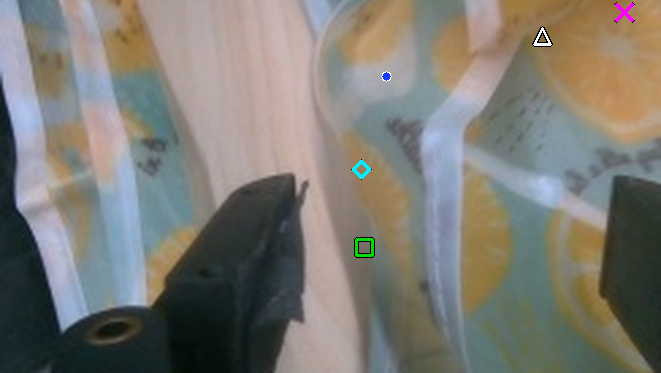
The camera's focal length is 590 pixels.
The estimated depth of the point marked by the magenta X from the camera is 146 millimeters.
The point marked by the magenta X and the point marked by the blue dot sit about 66 millimeters from each other.
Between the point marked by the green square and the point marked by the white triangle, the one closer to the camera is the point marked by the green square.
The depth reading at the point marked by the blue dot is 144 millimeters.
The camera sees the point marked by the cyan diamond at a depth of 134 millimeters.
